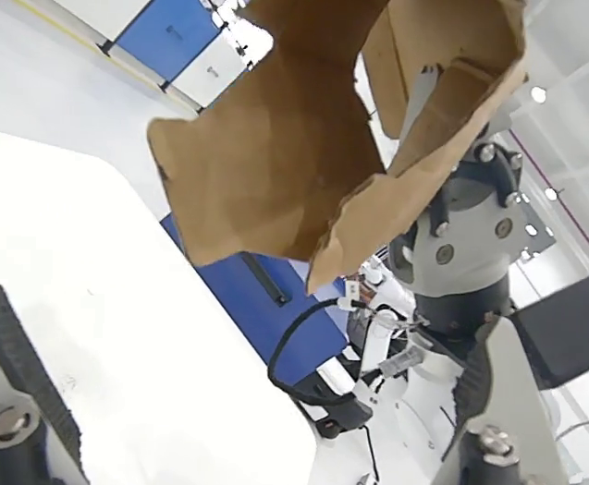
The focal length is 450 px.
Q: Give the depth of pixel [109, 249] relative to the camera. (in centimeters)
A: 55.7 centimeters
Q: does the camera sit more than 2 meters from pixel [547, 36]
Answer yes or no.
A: yes
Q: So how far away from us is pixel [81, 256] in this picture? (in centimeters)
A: 49.4 centimeters
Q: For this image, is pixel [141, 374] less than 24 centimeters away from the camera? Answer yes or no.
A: no
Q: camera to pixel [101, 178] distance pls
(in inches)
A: 26.6 inches
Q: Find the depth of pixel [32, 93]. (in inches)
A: 93.3 inches
